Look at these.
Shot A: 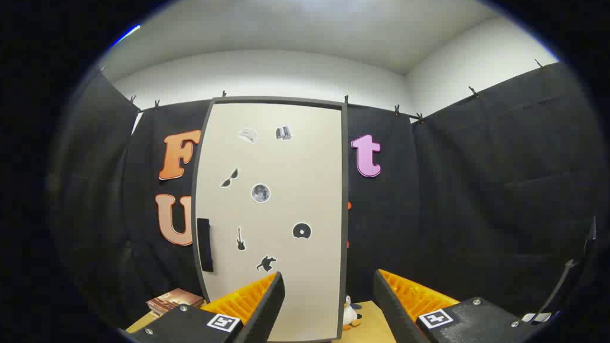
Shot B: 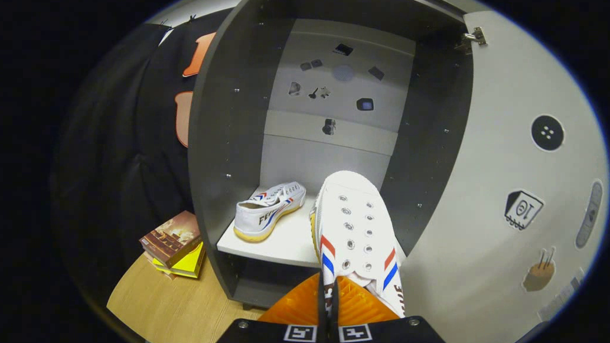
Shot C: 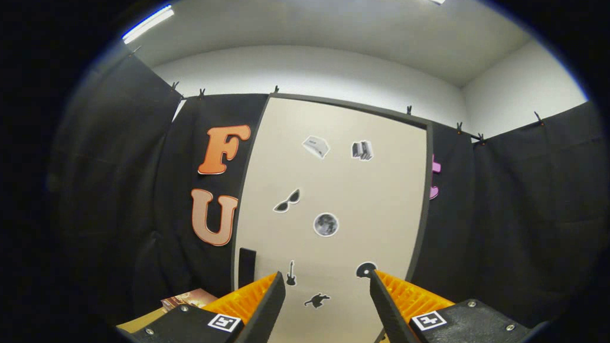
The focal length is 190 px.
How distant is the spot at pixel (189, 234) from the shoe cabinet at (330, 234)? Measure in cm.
93.4cm
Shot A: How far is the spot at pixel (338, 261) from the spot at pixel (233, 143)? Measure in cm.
41.3cm
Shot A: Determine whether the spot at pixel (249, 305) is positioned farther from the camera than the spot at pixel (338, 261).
no
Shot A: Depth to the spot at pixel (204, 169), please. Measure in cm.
42.4cm
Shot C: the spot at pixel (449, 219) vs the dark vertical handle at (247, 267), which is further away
the spot at pixel (449, 219)
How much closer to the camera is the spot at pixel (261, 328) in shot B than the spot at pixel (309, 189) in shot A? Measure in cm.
39.0cm
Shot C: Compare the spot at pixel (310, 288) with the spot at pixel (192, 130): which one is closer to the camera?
the spot at pixel (310, 288)
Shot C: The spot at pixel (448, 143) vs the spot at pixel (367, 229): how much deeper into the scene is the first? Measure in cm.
65.8cm
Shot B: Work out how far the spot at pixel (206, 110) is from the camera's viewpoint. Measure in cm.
20.8cm
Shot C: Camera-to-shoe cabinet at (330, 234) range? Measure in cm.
28.3cm
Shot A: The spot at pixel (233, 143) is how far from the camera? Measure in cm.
44.8cm
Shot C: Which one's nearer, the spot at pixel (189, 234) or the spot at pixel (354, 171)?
the spot at pixel (354, 171)
